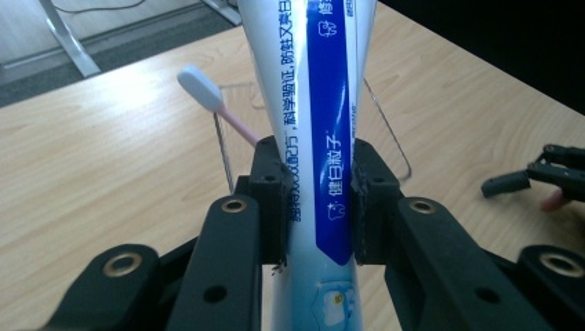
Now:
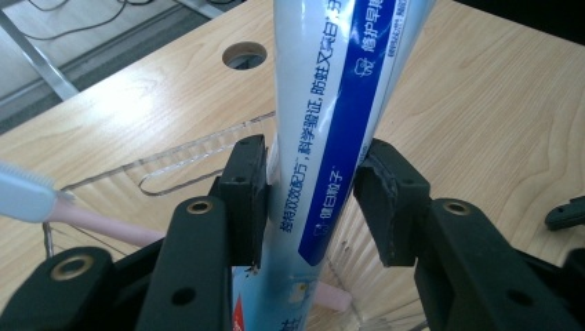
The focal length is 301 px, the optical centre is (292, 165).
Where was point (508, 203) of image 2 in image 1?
[461, 178]
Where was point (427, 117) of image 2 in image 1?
[413, 116]
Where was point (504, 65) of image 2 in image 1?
[473, 90]
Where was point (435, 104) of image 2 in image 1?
[420, 108]
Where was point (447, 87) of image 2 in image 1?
[431, 98]
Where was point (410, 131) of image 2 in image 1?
[400, 123]
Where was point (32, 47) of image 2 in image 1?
[59, 18]
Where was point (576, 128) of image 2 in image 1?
[514, 139]
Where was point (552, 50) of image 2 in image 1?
[509, 86]
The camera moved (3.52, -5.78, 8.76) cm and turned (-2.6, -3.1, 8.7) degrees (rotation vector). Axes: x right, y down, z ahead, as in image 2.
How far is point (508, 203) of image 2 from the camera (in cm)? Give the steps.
In image 1: (461, 178)
Lens distortion: small
Corrected for the turn = (461, 178) rotated by (2.6, 3.1, -8.7) degrees = (482, 137)
Shift in y = 137 − 203 = -66 px
Pixels from centre = 137 − 165 = -28 px
Depth = (focal length × move down − pixels from centre × move ahead) / shift = (301 × (-5.78) − (-28) × 8.76) / (-66) = (-1739.78 − (-245.28)) / (-66) = -1494.5 / (-66) = 22.6 cm
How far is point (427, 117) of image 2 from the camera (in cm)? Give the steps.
In image 1: (413, 116)
Lens distortion: small
Corrected for the turn = (413, 116) rotated by (2.6, 3.1, -8.7) degrees = (423, 81)
Shift in y = 81 − 117 = -36 px
Pixels from centre = 81 − 165 = -84 px
Depth = (focal length × move down − pixels from centre × move ahead) / shift = (301 × (-5.78) − (-84) × 8.76) / (-36) = (-1739.78 − (-735.84)) / (-36) = -1003.94 / (-36) = 27.9 cm
